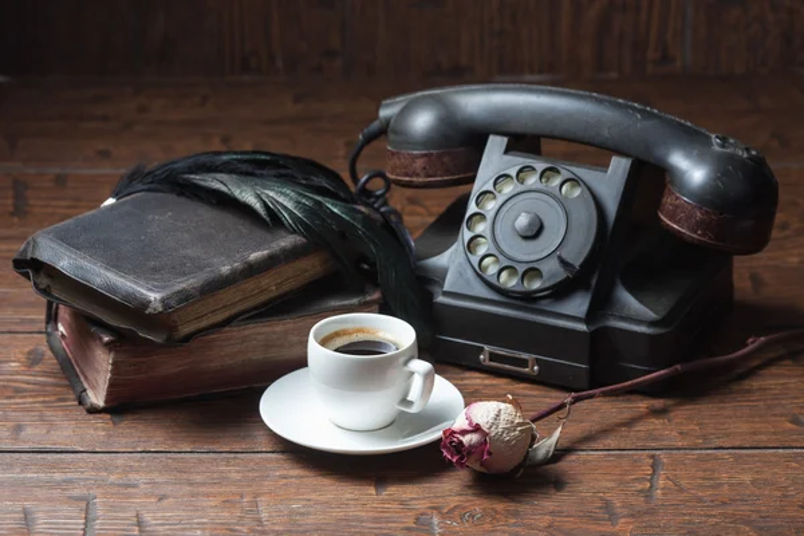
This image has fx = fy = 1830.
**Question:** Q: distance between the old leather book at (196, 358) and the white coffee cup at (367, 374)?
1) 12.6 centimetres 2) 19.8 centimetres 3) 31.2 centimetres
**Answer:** 1) 12.6 centimetres

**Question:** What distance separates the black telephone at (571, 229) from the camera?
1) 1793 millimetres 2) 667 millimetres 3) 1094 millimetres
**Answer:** 3) 1094 millimetres

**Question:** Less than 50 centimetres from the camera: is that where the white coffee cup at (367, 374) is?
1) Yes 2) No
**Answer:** 2) No

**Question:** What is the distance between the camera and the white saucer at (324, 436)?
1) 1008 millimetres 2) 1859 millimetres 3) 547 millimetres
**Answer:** 1) 1008 millimetres

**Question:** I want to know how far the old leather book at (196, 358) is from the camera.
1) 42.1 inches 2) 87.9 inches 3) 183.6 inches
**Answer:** 1) 42.1 inches

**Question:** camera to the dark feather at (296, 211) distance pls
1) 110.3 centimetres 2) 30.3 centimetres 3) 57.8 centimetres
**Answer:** 1) 110.3 centimetres

